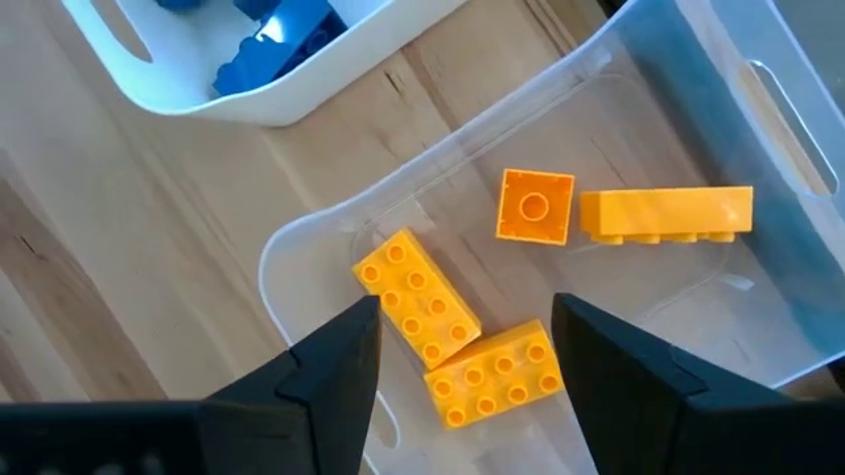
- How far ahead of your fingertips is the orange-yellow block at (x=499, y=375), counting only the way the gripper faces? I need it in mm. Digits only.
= 73
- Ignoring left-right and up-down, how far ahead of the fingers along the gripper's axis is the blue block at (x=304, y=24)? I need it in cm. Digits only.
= 11.7
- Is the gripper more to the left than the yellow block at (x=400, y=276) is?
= no
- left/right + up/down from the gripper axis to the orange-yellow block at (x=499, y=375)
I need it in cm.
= right 2.3 and down 7.7
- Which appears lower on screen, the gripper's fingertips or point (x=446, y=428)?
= point (x=446, y=428)
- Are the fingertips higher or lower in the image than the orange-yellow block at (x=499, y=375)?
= higher
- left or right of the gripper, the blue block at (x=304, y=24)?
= left
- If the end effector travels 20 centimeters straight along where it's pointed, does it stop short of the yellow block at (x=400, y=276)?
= no
